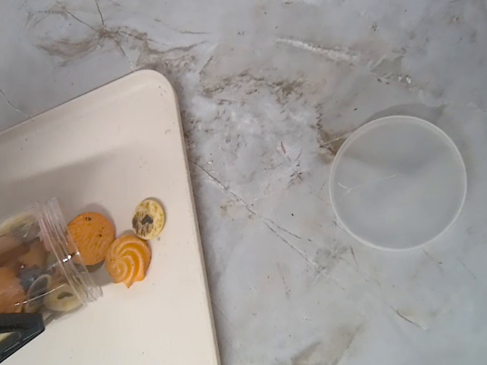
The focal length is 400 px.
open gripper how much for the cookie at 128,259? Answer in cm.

3.5 cm

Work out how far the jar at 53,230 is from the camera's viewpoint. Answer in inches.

11.1 in

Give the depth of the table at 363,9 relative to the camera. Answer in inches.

11.7 in

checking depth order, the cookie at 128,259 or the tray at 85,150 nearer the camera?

the cookie

